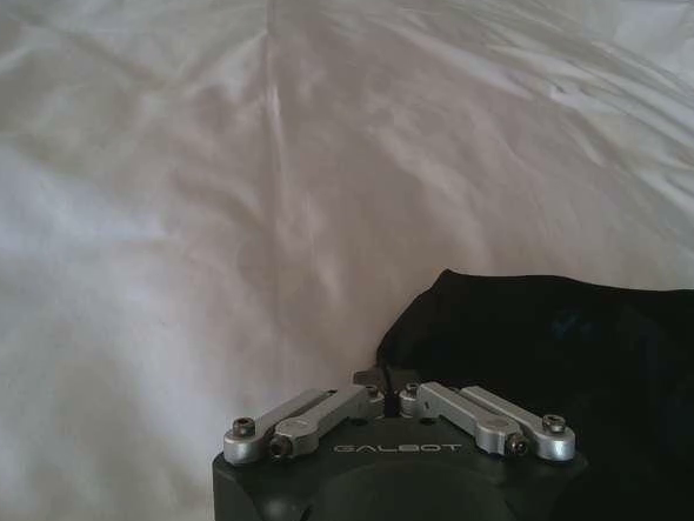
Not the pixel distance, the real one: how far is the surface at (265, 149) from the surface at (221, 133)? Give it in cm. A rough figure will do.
3

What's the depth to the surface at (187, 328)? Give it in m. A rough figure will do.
0.20

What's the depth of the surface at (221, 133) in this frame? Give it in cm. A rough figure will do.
32

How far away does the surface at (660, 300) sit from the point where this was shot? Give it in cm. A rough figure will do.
30

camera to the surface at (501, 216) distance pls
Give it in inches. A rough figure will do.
13

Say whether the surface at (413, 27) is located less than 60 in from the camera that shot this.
yes

